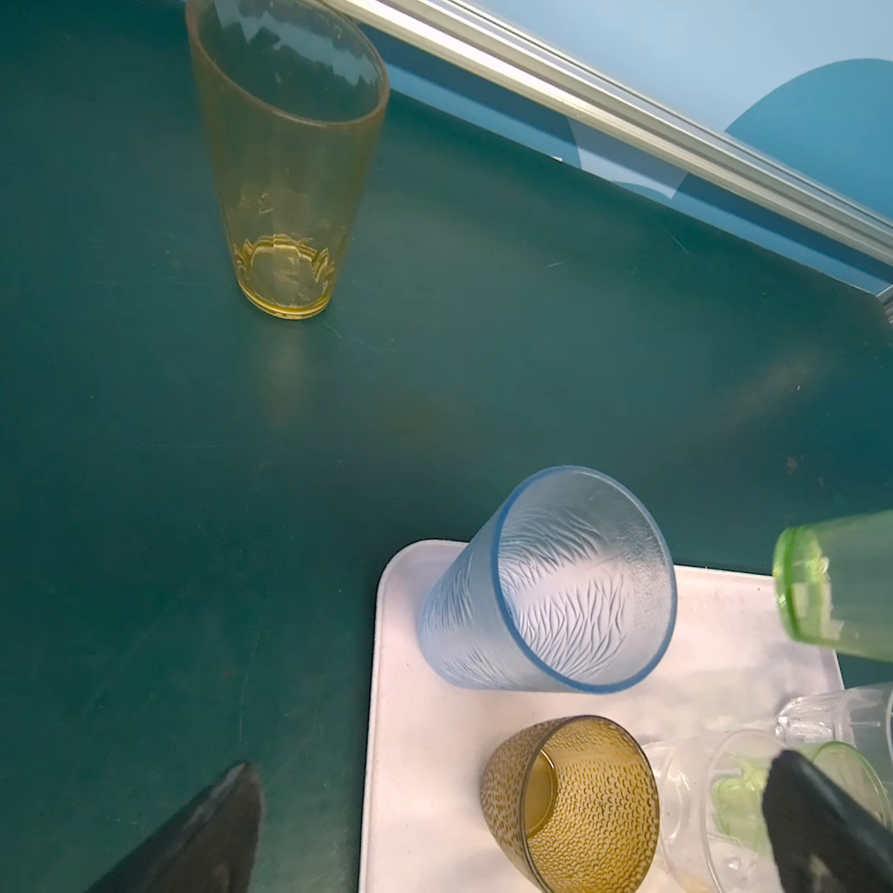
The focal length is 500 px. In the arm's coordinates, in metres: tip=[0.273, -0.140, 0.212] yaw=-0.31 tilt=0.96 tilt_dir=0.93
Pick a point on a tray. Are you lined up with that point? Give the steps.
Tray: at (732, 667)
Spot straight below the gripper: (346, 749)
Error right in the image: about 0.279 m
Error up in the image: about 0.046 m
Image right, in the arm's axes = (cos(yaw), sin(yaw)) = (cos(-0.31), sin(-0.31)) = (0.952, -0.305)
Image up, in the arm's axes = (-sin(yaw), cos(yaw)) = (0.305, 0.952)
Move = error right * image right + error up * image up = 0.279 * (0.952, -0.305) + 0.046 * (0.305, 0.952) = (0.280, -0.041) m
New position = tip + move = (0.273, -0.140) + (0.280, -0.041) = (0.553, -0.181) m
Distance to move = sqrt(0.280^2 + (-0.041)^2) = 0.283 m
Lined up (within 0.02 m)? 0.283 >= 0.02, so no
